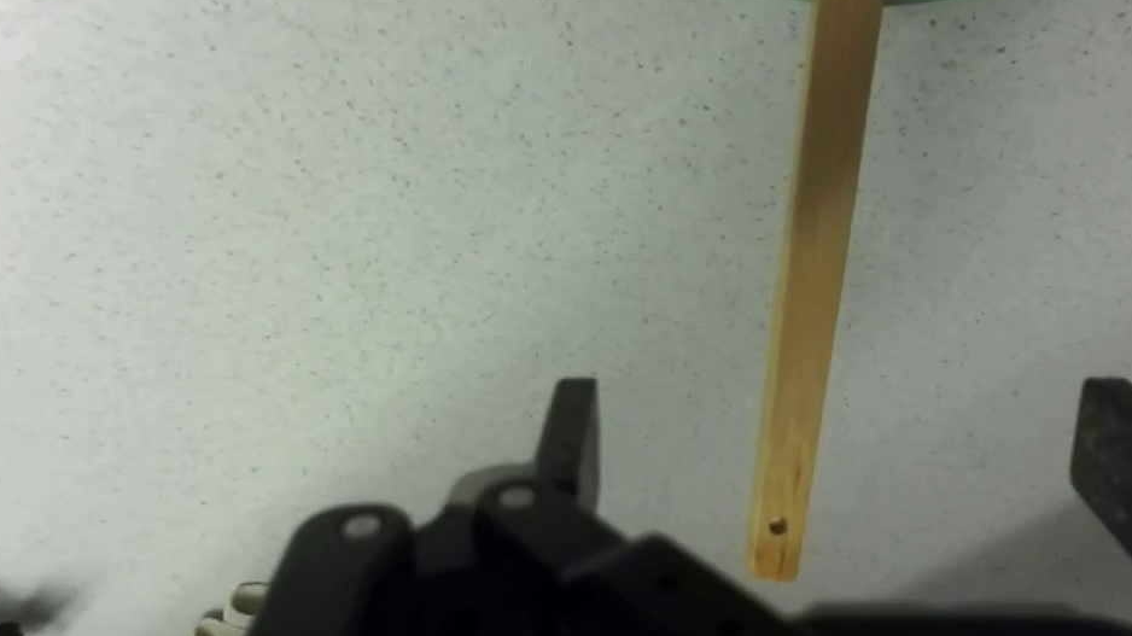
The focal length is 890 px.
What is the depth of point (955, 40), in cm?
30.7
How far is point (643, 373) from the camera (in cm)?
41.4
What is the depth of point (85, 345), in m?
0.377
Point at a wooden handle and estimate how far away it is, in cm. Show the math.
Location: (827, 121)
Endpoints: (788, 212), (851, 220)
Apparent span = √((851 − 788)² + (220 − 212)²) = 64 px
True span ≈ 1.4 cm
Depth = focal length × true span / apparent span = 890 × 1.4 / 64 = 19.5 cm
